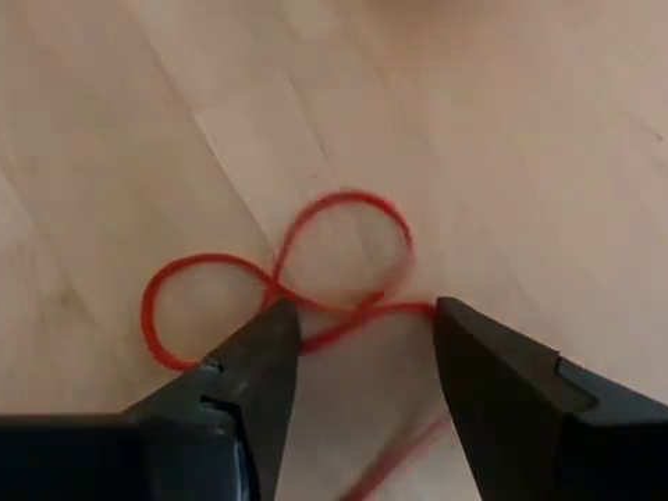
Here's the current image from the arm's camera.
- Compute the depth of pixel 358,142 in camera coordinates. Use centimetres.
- Around 12.2 cm.
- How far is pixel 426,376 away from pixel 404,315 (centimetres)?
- Around 1.7 cm.
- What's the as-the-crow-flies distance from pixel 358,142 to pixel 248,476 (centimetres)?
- Around 8.6 cm.
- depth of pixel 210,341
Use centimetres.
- Around 11.6 cm.
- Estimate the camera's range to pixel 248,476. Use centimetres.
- Around 6.7 cm.
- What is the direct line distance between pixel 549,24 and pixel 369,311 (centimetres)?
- Around 9.3 cm.
